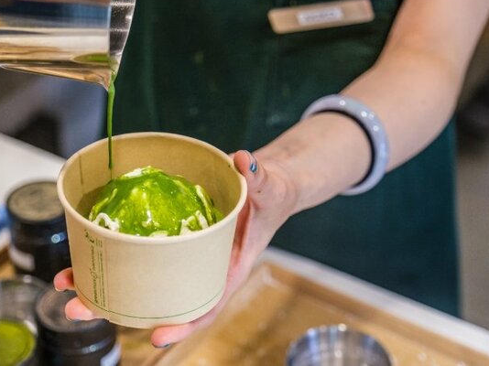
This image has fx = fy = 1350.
> Can you tell if the green ice cream scoop at (x=153, y=204) is closer to the camera than the glass jar at (x=38, y=231)?
yep
> Estimate how far from the lens the kraft paper cup at (x=150, y=261) is.
approx. 65.1 centimetres
> the depth at the metal bowl at (x=2, y=301)?
approx. 86.9 centimetres
> What's the camera's distance to the surface at (x=213, y=93)?
approx. 102.3 centimetres
> depth from camera for the surface at (x=376, y=25)
approx. 95.2 centimetres
